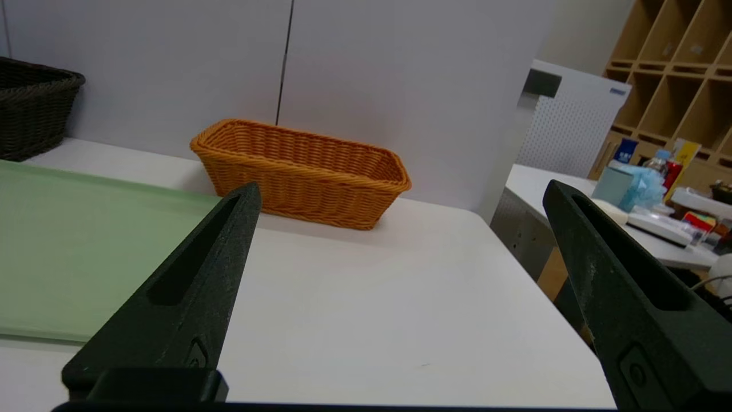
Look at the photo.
If this photo were printed on thin paper, held up to a light and viewed from the back, on which side would the green tray @ (x=92, y=228) be: right or left?
A) right B) left
A
If I flick the green tray @ (x=92, y=228) sideways toward whichever left-or-right border of the image is closest, does it go left or right?
A) left B) right
A
